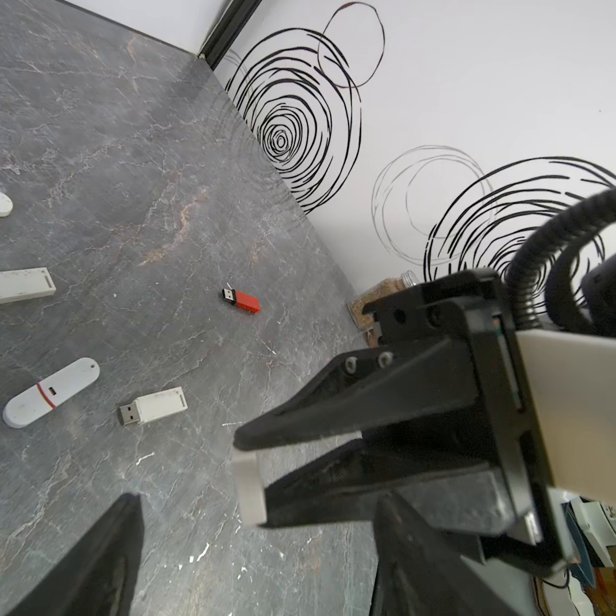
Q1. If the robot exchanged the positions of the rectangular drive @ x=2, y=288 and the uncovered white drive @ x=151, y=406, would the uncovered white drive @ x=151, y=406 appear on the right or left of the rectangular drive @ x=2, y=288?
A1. Left.

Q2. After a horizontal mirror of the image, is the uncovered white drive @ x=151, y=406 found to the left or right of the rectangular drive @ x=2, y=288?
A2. Left.

